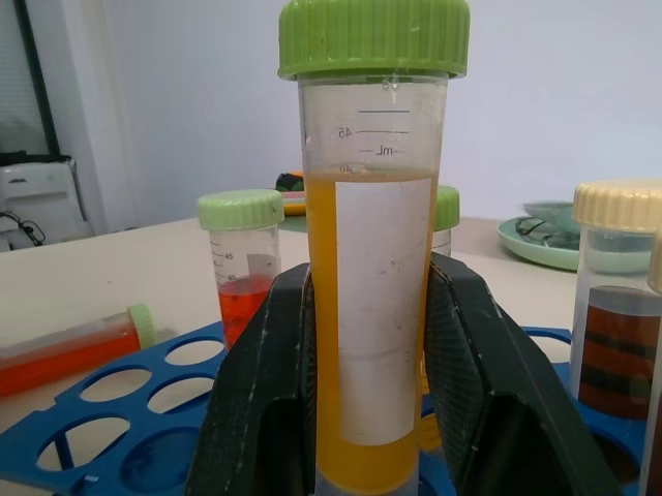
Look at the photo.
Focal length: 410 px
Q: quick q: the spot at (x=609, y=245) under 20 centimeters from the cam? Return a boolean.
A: true
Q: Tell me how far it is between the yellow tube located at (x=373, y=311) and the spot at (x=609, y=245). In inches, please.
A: Around 3.7 inches, point to point.
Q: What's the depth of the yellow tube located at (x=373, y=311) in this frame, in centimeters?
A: Somewhere near 7.9 centimeters.
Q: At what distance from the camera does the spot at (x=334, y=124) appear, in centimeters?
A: Somewhere near 7.3 centimeters.
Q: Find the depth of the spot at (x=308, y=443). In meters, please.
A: Somewhere near 0.062 meters.
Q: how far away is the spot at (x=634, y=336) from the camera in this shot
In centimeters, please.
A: About 13.0 centimeters from the camera.
